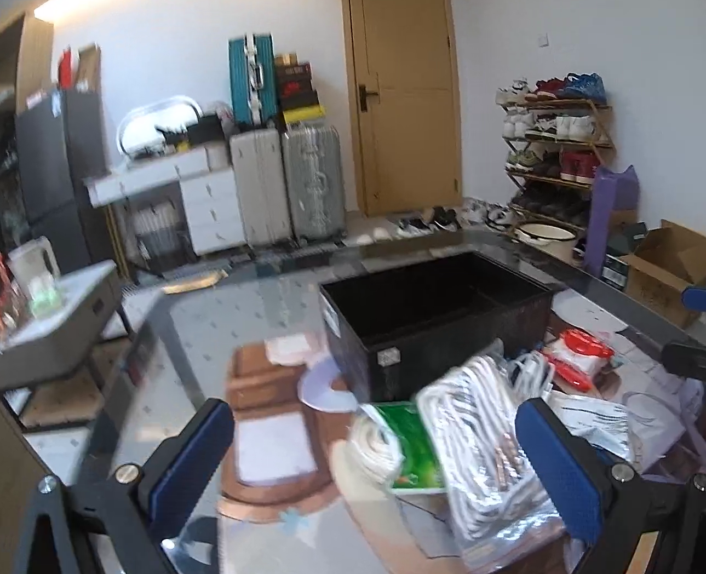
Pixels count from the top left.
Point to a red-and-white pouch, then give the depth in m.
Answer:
(578, 352), 0.237 meters
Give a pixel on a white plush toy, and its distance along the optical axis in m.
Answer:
white plush toy not visible
